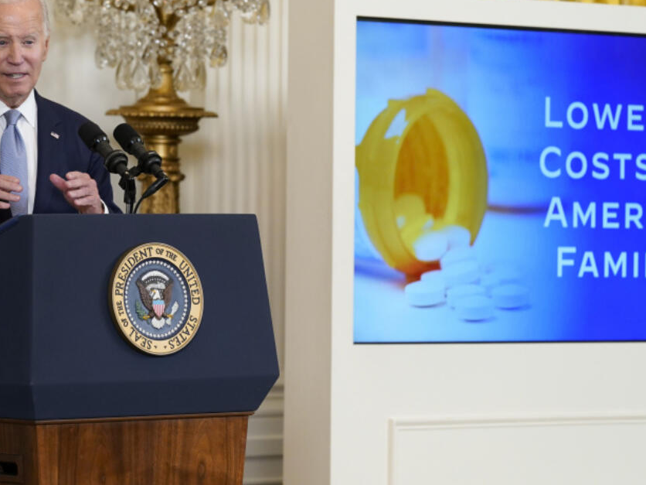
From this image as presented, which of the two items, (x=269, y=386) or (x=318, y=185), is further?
(x=318, y=185)

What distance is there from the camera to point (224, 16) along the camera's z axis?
23.7 ft

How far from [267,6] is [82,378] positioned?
12.1 ft

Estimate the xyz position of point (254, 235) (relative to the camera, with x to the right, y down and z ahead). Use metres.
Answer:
(-0.12, -0.01, 4.15)

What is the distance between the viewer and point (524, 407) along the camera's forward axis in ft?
23.2

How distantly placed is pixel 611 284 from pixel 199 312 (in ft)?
11.7

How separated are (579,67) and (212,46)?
1.11m

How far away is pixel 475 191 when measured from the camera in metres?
7.05

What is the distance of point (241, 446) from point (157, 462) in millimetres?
209

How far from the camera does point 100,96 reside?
7846mm

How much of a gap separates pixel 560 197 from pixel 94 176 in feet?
8.63

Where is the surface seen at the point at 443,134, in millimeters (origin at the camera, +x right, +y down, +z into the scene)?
(349, -314, 6983)

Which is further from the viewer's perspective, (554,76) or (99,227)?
(554,76)

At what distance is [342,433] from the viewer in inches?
265

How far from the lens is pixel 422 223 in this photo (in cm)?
698

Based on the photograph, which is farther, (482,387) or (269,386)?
(482,387)

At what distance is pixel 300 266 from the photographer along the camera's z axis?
7.01 meters

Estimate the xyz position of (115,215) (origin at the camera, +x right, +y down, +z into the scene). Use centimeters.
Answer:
(-34, -4, 390)

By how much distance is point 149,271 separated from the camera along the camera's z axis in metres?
3.89

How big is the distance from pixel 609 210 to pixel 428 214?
0.67 m

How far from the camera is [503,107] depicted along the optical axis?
7.10 m
